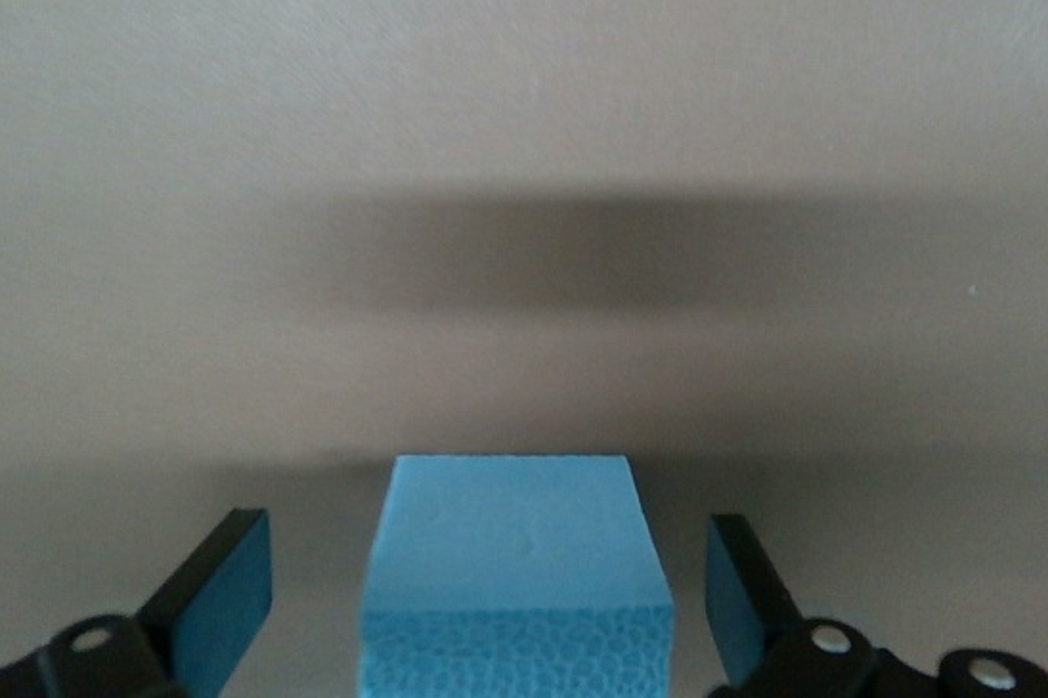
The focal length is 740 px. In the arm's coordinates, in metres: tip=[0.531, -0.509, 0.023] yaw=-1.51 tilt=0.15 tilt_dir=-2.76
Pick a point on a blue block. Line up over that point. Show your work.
Blue block: at (511, 568)
Where the gripper would land: (491, 527)
Offset right in the picture ≈ 0.004 m
Offset up in the picture ≈ 0.005 m, ignoring height (the point only appears below the landing spot because of the viewpoint)
Picture right, in the arm's axes = (cos(yaw), sin(yaw)) = (cos(-1.51), sin(-1.51)) = (0.061, -0.998)
Picture up, in the arm's axes = (-sin(yaw), cos(yaw)) = (0.998, 0.061)
Move = offset right × picture right + offset up × picture up = 0.004 × (0.061, -0.998) + 0.005 × (0.998, 0.061) = (0.005, -0.004) m
New position = tip + move = (0.531, -0.509) + (0.005, -0.004) = (0.536, -0.513) m
Length of the move = √(0.005² + (-0.004)²) = 0.006 m
Lined up already (within 0.02 m)? 0.006 < 0.02, so yes
